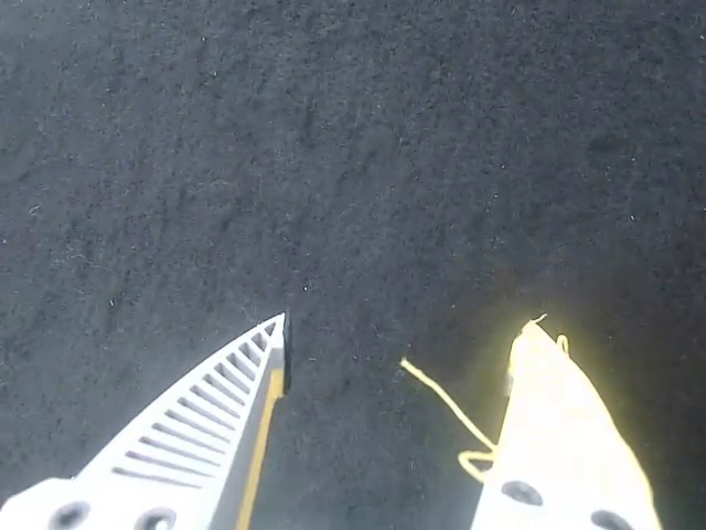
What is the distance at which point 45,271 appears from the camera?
0.219 meters

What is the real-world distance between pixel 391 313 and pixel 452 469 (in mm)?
59

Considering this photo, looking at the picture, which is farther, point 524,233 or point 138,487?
point 524,233

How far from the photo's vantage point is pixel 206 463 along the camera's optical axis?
0.085 metres

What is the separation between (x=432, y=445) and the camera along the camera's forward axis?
7.12 inches

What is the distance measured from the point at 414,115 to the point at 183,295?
0.120 m

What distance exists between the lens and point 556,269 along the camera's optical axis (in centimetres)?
18.7

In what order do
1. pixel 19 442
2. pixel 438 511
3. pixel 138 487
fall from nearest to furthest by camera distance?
pixel 138 487, pixel 438 511, pixel 19 442

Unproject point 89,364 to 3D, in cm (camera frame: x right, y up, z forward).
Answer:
(-10.3, -4.4, 20.8)

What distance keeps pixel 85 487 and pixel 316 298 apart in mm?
127

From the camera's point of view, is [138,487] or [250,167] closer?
[138,487]

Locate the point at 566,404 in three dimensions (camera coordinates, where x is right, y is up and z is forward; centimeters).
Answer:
(4.3, -2.8, 9.7)

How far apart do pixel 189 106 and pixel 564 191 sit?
0.524 ft

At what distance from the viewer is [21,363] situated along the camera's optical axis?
0.213 meters

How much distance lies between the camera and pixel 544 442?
0.286ft

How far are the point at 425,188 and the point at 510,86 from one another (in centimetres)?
5.4

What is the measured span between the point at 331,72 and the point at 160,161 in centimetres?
8.3

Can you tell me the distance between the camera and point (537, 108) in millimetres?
199

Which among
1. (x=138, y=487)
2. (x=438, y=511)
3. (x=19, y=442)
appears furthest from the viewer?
(x=19, y=442)

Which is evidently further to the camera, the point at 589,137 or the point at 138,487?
the point at 589,137

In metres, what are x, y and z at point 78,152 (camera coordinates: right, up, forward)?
(-0.117, 0.047, 0.226)

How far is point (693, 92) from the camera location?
19.1 cm

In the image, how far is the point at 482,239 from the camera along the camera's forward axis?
0.632 ft
